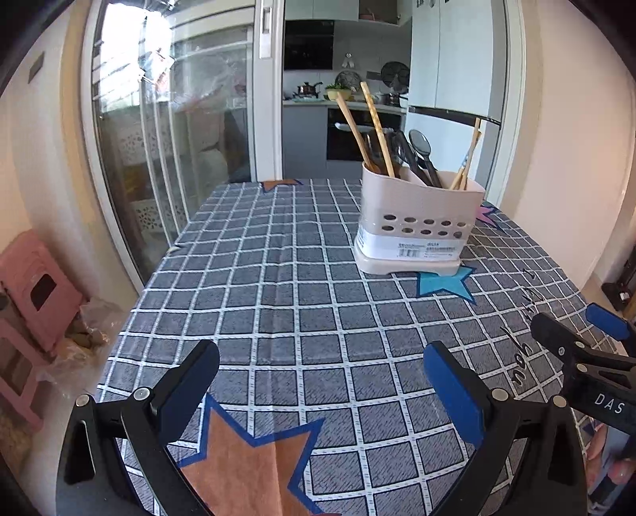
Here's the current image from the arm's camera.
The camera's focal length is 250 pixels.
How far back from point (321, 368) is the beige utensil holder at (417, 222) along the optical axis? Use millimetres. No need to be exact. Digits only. 58
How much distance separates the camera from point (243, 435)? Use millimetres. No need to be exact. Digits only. 157
